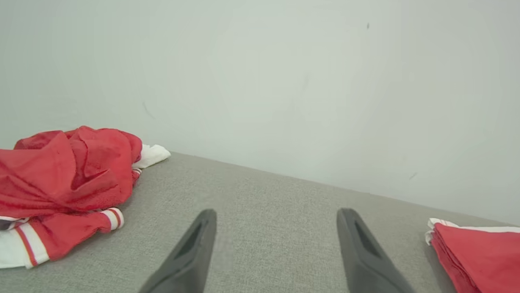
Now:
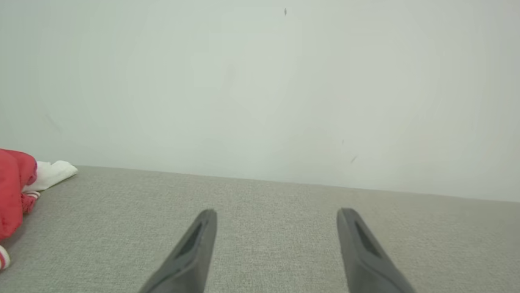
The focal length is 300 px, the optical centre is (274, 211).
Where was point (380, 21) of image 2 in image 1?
[466, 40]
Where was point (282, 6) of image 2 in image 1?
[369, 20]
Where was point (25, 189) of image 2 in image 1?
[132, 165]
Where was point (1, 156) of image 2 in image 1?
[118, 136]
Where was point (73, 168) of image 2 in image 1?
[167, 153]
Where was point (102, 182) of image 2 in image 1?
[189, 167]
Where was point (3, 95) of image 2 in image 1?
[110, 82]
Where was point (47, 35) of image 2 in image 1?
[154, 33]
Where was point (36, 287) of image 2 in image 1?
[143, 247]
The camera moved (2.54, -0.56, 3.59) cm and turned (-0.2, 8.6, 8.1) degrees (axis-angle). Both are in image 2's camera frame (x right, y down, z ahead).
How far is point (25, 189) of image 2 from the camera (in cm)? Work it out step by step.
Same point in image 1: (132, 165)
Lens distortion: too large to triangulate
Depth ≈ 33.1 cm
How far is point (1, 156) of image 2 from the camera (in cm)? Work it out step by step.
Same point in image 1: (118, 136)
Lens distortion: too large to triangulate
Depth ≈ 30.4 cm
